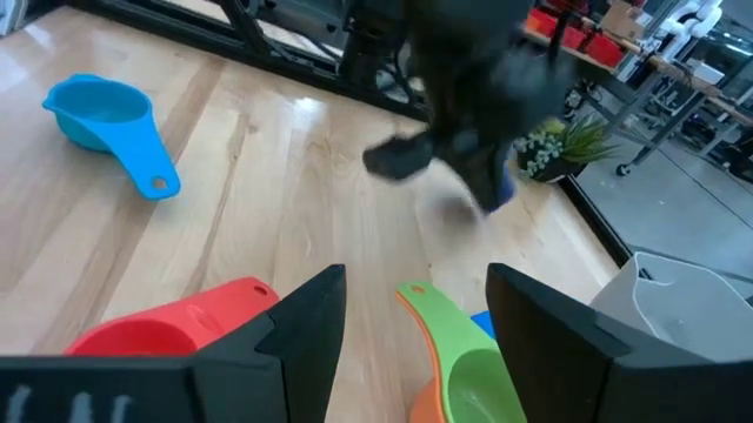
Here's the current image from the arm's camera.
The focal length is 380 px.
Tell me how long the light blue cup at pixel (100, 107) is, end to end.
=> 11.2 cm.
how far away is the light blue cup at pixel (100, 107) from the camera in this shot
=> 30.9 cm.
